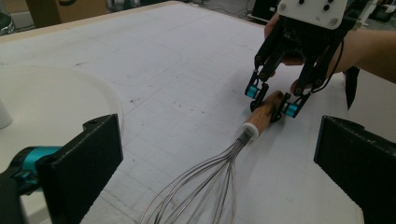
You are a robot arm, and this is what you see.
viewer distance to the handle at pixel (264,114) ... 23.8 cm
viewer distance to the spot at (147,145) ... 20.3 cm
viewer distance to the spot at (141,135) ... 21.1 cm
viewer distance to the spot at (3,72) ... 23.4 cm
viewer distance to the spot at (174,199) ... 16.5 cm
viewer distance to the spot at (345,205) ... 18.5 cm
